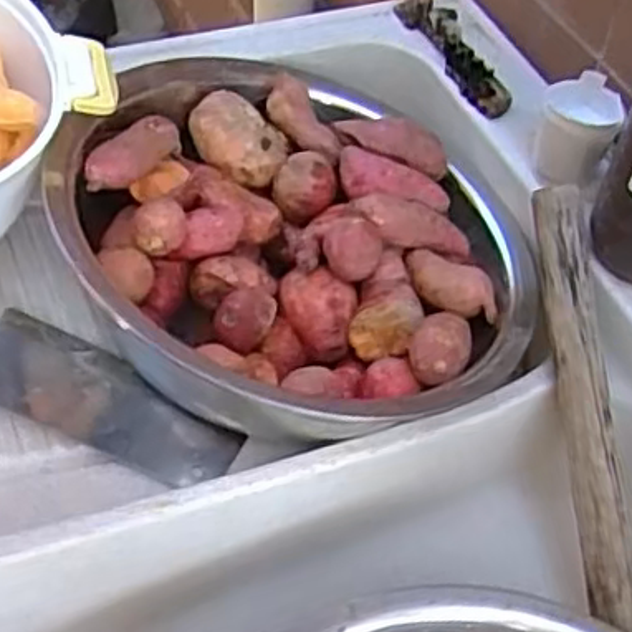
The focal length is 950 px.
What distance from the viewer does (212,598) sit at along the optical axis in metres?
0.656

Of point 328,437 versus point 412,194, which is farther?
point 412,194

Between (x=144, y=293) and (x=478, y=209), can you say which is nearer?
(x=144, y=293)

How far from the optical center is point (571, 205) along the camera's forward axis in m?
0.633

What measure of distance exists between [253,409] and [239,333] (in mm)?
50

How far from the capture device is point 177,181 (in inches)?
26.84

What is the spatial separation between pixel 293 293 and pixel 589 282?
0.668ft

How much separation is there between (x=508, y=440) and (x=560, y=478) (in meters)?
0.071

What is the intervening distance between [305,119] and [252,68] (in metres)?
0.063

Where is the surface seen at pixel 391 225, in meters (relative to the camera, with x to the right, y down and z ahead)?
(0.054, -0.064, 0.670)

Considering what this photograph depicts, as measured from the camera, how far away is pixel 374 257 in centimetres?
66.2

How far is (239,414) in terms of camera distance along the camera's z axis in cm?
60.5

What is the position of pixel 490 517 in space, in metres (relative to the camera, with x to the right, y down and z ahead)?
(0.134, 0.154, 0.730)

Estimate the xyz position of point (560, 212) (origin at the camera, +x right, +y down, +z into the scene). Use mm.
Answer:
(166, -70, 636)

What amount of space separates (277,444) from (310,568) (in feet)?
0.393

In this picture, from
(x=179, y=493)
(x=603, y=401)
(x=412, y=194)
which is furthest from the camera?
(x=412, y=194)

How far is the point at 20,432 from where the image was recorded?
1.914 feet

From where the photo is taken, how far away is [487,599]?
0.599 m

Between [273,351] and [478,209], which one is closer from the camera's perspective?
[273,351]

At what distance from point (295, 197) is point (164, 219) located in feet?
0.378

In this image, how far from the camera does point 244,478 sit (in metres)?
0.583

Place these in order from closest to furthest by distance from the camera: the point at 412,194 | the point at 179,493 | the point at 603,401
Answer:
the point at 179,493 → the point at 603,401 → the point at 412,194

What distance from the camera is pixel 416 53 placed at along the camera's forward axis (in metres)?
0.781
